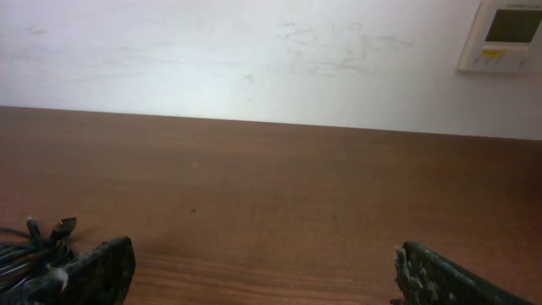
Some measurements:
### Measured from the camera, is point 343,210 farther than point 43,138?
nope

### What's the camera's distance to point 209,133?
57 centimeters

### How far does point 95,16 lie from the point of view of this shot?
55 centimeters

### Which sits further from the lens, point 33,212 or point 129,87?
point 129,87

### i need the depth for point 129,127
58 centimeters

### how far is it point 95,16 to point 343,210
60 centimeters

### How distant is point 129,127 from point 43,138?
15 centimeters

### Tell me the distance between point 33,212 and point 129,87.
35 centimeters

